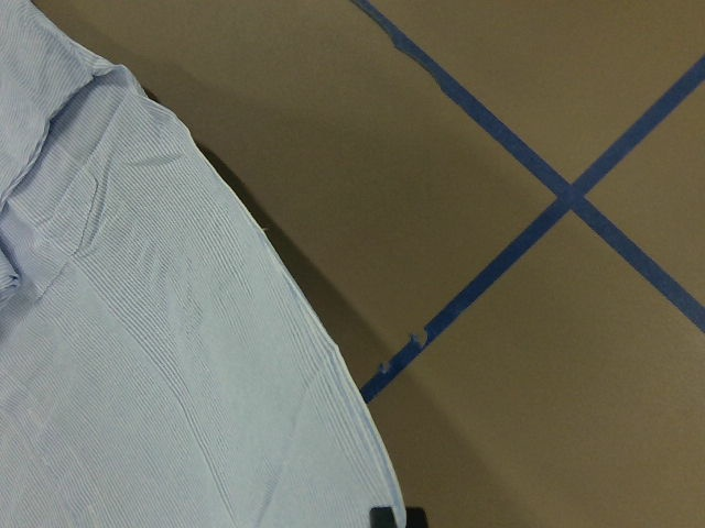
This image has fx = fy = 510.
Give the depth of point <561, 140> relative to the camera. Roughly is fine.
30 centimeters.
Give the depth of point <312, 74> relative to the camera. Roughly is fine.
33 centimeters.
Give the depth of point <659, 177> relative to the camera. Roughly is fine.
29 centimeters.
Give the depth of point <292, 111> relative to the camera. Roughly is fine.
34 centimeters.
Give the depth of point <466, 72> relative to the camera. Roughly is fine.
31 centimeters.
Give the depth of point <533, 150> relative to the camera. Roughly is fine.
30 centimeters.
